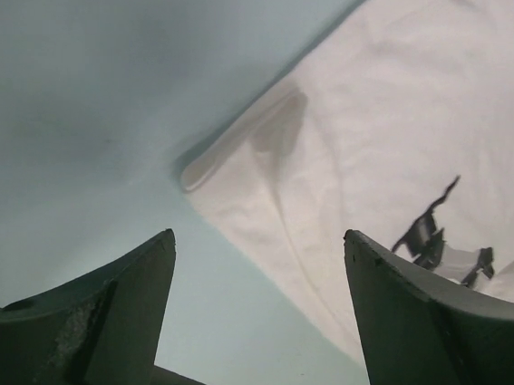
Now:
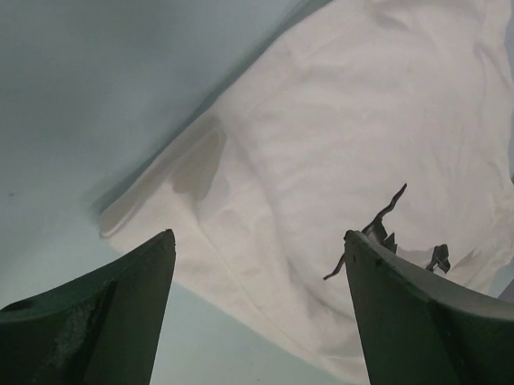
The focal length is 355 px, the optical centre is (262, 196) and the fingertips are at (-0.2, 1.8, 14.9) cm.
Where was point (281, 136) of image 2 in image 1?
[350, 110]
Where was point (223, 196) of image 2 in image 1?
[297, 163]
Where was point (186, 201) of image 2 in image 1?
[263, 164]
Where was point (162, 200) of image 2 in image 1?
[242, 160]
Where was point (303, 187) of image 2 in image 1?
[364, 167]
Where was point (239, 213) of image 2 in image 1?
[310, 182]
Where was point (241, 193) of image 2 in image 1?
[313, 162]
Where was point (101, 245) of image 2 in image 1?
[183, 199]
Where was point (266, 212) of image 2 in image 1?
[333, 185]
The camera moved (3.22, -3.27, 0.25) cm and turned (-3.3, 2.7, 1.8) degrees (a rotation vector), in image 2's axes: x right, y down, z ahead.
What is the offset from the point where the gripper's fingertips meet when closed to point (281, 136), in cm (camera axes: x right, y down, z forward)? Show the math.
Match in image 1: (350, 110)
Lens distortion: small
Corrected for the turn = (350, 110) rotated by (3.3, -2.7, -1.8) degrees = (331, 87)
Disparity in x = 331 − 281 = 50 px
Pixels from centre = 331 − 262 = 69 px
Depth = (focal length × move right − pixels from centre × move ahead) / disparity = (355 × 3.22 − 69 × 0.25) / 50 = (1143.1 − 17.25) / 50 = 1125.85 / 50 = 22.5 cm
Right of the camera = (x − centre x) × depth / focal length = (281 − 262) × 22.5 / 355 = 1.2 cm
Down from the camera = (y − centre y) × depth / focal length = (136 − 196) × 22.5 / 355 = -3.8 cm
Offset = (right, down, depth) − fingertips = (1.2, -3.8, 22.5) − (-0.2, 1.8, 14.9) = (1.4, -5.6, 7.6) cm
Between the fingers? no
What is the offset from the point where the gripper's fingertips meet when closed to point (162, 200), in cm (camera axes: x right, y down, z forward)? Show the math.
Match in image 1: (242, 160)
Lens distortion: small
Corrected for the turn = (242, 160) rotated by (3.3, -2.7, -1.8) degrees = (223, 140)
Disparity in x = 223 − 162 = 61 px
Pixels from centre = 223 − 262 = -39 px
Depth = (focal length × move right − pixels from centre × move ahead) / disparity = (355 × 3.22 − (-39) × 0.25) / 61 = (1143.1 − (-9.75)) / 61 = 1152.85 / 61 = 18.9 cm
Right of the camera = (x − centre x) × depth / focal length = (162 − 262) × 18.9 / 355 = -5.3 cm
Down from the camera = (y − centre y) × depth / focal length = (200 − 196) × 18.9 / 355 = 0.2 cm
Offset = (right, down, depth) − fingertips = (-5.3, 0.2, 18.9) − (-0.2, 1.8, 14.9) = (-5.1, -1.6, 4.0) cm
Between the fingers? no
